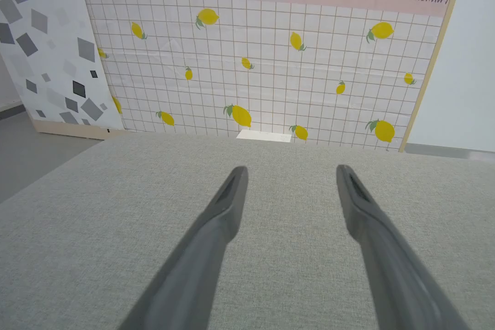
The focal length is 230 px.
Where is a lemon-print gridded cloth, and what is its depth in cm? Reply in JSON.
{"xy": [264, 57], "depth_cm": 76.3}
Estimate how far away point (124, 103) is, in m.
0.910
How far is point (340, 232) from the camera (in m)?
0.240
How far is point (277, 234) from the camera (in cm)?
23.6
